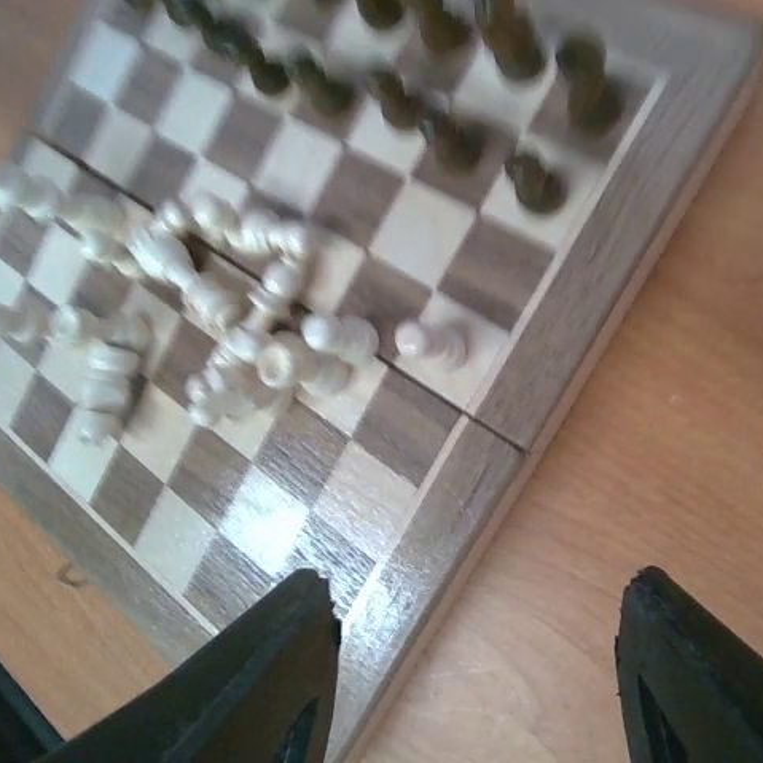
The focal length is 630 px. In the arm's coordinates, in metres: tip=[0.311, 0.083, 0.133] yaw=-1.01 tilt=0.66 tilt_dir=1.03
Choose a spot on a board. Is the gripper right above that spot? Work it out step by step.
Board: at (378, 485)
Spot straight below the gripper: (598, 526)
Error right in the picture ≈ -0.069 m
Error up in the picture ≈ 0.013 m
Picture right, in the arm's axes = (cos(yaw), sin(yaw)) = (cos(-1.01), sin(-1.01)) = (0.532, -0.847)
Picture up, in the arm's axes = (-sin(yaw), cos(yaw)) = (0.847, 0.532)
Move = error right × picture right + error up × picture up = -0.069 × (0.532, -0.847) + 0.013 × (0.847, 0.532) = (-0.026, 0.065) m
Goal = tip + move = (0.311, 0.083) + (-0.026, 0.065) = (0.285, 0.148) m
Distance to move = √((-0.026)² + 0.065²) = 0.070 m
Lined up (within 0.02 m)? 0.070 ≥ 0.02, so no
